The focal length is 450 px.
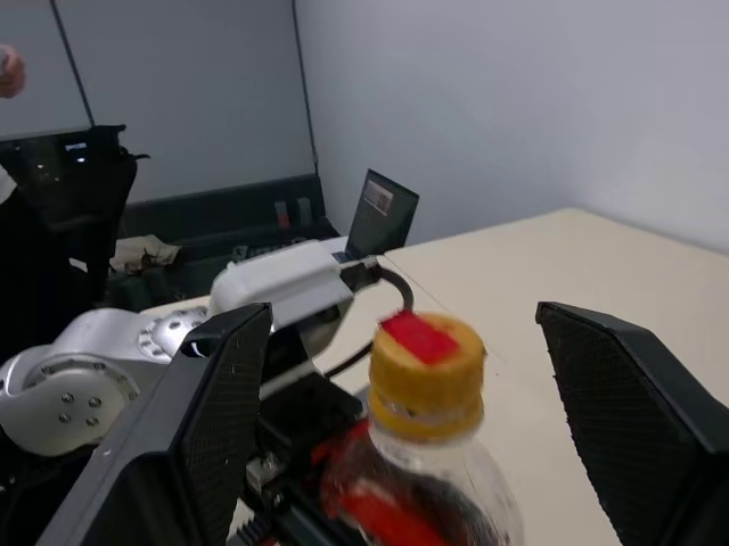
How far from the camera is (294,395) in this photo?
0.179 m

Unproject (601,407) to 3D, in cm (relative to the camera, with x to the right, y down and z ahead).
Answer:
(4.2, 2.3, 7.7)

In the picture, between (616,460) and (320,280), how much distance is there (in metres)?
0.110

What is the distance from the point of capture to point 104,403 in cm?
22.2

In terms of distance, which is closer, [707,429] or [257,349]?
[707,429]

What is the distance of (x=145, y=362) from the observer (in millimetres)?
220

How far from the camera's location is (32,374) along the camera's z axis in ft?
0.720

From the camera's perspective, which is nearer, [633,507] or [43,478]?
[633,507]

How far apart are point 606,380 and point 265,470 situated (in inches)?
4.82

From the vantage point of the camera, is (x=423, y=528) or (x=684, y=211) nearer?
(x=423, y=528)

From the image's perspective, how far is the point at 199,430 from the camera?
0.062m

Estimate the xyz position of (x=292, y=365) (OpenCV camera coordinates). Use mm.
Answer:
(-29, 38, 186)

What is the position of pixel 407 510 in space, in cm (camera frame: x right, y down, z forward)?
(1.4, 6.9, 13.0)

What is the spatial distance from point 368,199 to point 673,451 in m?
1.018

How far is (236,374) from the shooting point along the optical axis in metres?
0.078

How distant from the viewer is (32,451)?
22.4cm

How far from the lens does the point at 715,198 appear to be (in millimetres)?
615

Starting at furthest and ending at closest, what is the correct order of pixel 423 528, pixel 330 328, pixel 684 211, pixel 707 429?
pixel 684 211 > pixel 330 328 > pixel 423 528 > pixel 707 429

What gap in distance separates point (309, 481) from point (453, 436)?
0.069 m

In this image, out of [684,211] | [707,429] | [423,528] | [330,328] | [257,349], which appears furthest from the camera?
[684,211]

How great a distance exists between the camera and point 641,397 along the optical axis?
67 millimetres

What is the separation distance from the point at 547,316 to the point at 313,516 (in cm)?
10.4
